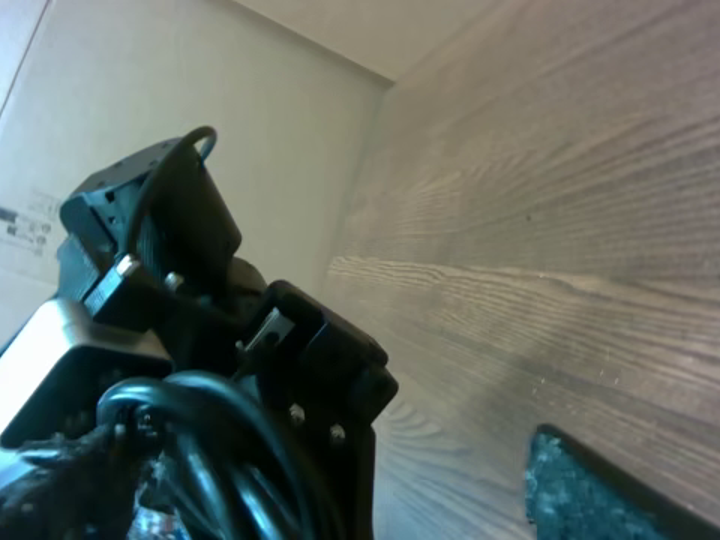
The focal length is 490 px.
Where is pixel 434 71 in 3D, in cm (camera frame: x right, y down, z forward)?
(12.5, -33.5, 82.4)

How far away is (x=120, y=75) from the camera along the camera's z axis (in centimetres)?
93.4

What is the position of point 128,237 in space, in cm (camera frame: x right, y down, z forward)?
(-9.8, -1.4, 20.2)

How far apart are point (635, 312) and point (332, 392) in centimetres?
22.9

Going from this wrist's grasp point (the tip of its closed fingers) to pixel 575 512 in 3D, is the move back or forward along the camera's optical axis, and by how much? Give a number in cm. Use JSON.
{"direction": "back", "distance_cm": 1.8}

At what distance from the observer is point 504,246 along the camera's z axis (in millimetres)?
479

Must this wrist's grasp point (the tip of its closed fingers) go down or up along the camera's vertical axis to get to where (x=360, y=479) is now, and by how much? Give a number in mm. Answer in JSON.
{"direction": "down", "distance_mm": 40}

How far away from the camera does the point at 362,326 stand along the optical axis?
2.470 ft

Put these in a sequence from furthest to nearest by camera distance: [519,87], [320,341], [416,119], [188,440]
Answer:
[416,119] > [519,87] > [320,341] > [188,440]

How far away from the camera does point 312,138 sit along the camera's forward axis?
104.5 cm

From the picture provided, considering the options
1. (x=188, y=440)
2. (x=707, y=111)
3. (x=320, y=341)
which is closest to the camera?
(x=188, y=440)

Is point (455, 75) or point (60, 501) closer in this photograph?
point (60, 501)

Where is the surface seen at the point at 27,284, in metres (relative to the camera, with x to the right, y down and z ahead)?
(-0.632, 0.027, 0.896)

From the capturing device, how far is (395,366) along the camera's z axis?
1.999ft

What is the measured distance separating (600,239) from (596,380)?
10.6 centimetres

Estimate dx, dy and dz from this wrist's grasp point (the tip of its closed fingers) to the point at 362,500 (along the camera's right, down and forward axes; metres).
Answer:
(0.005, 0.045, 0.074)

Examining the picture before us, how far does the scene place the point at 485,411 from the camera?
42.8cm

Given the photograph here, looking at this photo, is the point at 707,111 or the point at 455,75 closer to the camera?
the point at 707,111

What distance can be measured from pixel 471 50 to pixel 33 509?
76.0cm

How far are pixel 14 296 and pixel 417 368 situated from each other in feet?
2.61

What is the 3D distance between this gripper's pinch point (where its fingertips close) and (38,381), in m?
0.10

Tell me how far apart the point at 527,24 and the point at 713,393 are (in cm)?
47.5

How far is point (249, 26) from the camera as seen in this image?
997 millimetres

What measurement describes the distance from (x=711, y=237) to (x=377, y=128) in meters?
0.82

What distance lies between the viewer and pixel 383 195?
858mm

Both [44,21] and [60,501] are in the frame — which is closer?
[60,501]

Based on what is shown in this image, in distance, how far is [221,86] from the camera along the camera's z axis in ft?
3.23
